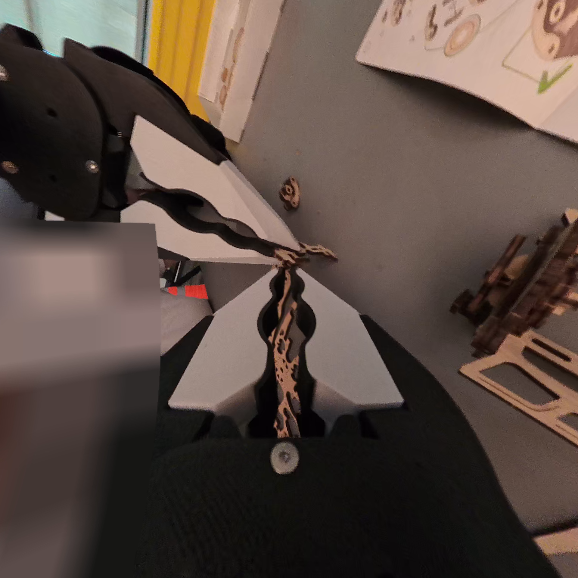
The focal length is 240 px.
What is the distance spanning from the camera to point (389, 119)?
0.16m

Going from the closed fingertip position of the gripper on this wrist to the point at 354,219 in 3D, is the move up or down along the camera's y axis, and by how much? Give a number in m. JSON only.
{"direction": "up", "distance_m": 0.040}

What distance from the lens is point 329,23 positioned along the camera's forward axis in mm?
213

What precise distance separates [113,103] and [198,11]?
0.45 m

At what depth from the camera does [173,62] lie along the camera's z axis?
0.41 meters

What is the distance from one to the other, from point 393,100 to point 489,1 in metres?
0.06

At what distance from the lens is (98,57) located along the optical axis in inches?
3.97

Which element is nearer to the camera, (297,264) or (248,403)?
(248,403)

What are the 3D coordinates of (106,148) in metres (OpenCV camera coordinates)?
(-0.088, -0.068, 0.117)

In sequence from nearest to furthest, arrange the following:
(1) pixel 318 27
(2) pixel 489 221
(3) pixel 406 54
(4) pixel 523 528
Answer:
(4) pixel 523 528 < (2) pixel 489 221 < (3) pixel 406 54 < (1) pixel 318 27

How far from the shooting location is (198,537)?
0.133 feet

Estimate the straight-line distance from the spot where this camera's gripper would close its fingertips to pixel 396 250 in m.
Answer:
0.07

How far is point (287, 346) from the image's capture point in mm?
241

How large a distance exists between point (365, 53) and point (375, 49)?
1.3 centimetres

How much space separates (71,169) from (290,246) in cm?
11.7

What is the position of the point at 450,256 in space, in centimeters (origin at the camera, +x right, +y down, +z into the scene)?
(8.7, -1.7, 13.0)

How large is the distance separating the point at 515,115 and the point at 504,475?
0.535 ft

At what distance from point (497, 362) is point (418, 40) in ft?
0.58

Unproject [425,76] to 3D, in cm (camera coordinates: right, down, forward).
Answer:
(7.3, -11.3, 12.9)

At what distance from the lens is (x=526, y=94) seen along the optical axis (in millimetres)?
101

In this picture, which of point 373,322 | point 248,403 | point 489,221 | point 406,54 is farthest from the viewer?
point 406,54

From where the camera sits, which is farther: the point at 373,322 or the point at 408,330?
the point at 408,330

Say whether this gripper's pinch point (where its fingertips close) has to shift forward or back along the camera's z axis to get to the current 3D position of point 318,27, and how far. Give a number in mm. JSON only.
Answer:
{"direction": "forward", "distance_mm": 73}

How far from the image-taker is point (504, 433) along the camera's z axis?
0.11 m

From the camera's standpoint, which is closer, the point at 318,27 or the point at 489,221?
the point at 489,221

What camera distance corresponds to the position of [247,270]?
0.33 metres

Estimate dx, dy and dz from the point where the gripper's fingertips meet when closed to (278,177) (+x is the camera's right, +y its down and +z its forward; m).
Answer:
(-0.010, -0.113, 0.122)
